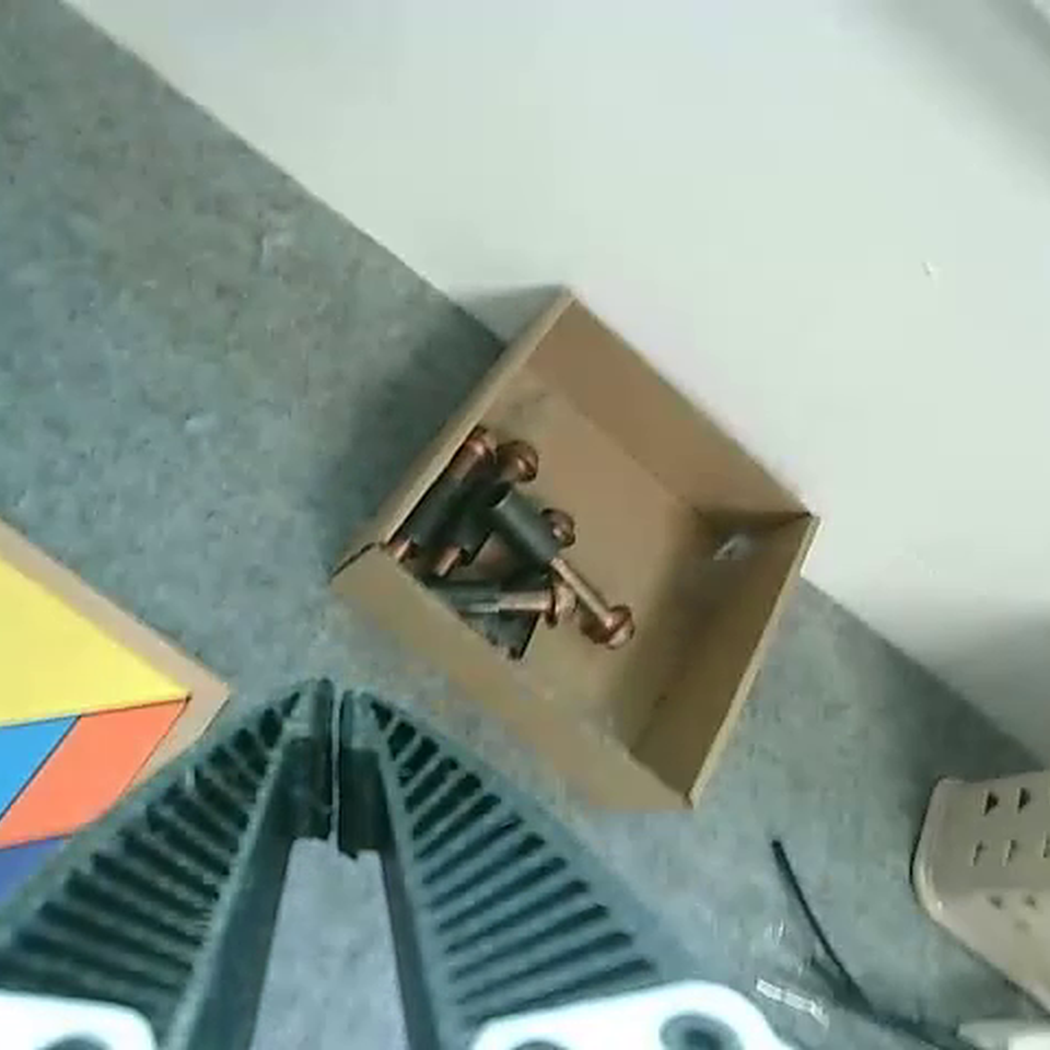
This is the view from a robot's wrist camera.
Q: To keep the part of the white perforated basket at (998,847) in the shot while discarding one half, right or left, which half goes?
A: left
Q: Pulling the white perforated basket at (998,847) toward the side edge of the photo it's closest to: left or right?
A: right
